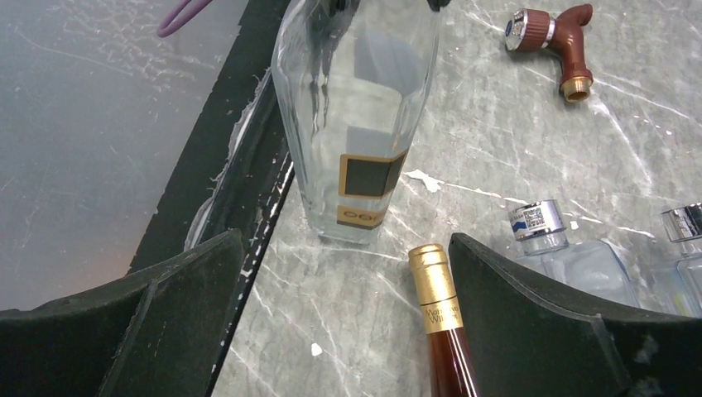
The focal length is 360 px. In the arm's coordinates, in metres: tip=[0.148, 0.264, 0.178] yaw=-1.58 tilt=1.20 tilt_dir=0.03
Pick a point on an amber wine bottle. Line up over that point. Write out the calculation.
Amber wine bottle: at (449, 356)
Going straight down, the gripper lands at: (371, 282)
Gap right in the image ~ 0.056 m
Gap up in the image ~ -0.054 m
Image right, in the arm's axes = (cos(yaw), sin(yaw)) = (cos(-1.58), sin(-1.58)) = (-0.009, -1.000)
Image up, in the arm's axes = (-sin(yaw), cos(yaw)) = (1.000, -0.009)
Move = gap right * image right + gap up * image up = 0.056 * (-0.009, -1.000) + (-0.054) * (1.000, -0.009) = (-0.055, -0.056) m
Target = tip + move = (0.148, 0.264) + (-0.055, -0.056) = (0.093, 0.208) m
Distance to move = sqrt((-0.055)**2 + (-0.056)**2) = 0.078 m
Already lined up (within 0.02 m)? 0.078 >= 0.02, so no
